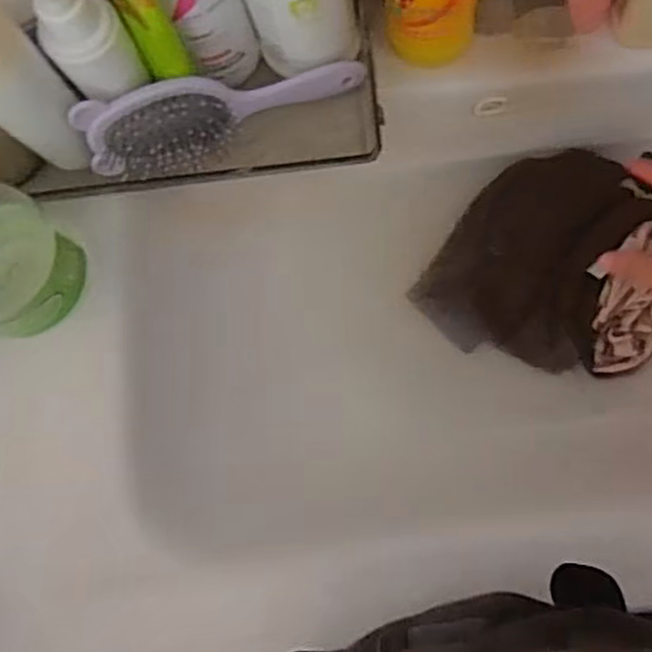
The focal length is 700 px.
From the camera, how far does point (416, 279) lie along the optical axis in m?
0.571

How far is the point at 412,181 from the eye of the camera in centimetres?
55.3

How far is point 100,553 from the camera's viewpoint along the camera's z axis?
501 millimetres

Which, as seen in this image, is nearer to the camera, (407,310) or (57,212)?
(57,212)

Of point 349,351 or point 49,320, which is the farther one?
point 349,351

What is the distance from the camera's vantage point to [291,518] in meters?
0.526

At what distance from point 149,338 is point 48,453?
0.328 ft

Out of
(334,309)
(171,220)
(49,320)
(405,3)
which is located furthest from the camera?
(334,309)

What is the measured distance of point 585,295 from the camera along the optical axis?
530 mm

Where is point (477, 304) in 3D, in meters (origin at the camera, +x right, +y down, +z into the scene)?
(0.123, -0.018, 0.556)

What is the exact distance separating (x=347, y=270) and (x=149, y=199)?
0.160 metres

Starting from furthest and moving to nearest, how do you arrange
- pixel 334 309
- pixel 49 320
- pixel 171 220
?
pixel 334 309, pixel 171 220, pixel 49 320

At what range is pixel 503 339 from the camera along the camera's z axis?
0.550 metres

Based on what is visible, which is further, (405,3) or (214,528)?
(214,528)

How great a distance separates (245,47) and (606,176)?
300 mm

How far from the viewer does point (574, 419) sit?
0.524 metres

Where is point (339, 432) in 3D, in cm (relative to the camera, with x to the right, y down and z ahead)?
(1.2, 7.9, 54.4)

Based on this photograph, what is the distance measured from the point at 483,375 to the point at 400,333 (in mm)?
74

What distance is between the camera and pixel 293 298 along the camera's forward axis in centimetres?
55.3

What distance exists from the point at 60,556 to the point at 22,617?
0.039m

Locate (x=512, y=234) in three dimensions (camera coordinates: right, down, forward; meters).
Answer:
(0.153, -0.075, 0.552)

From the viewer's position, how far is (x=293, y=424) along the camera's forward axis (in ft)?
1.781

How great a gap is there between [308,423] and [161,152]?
228mm
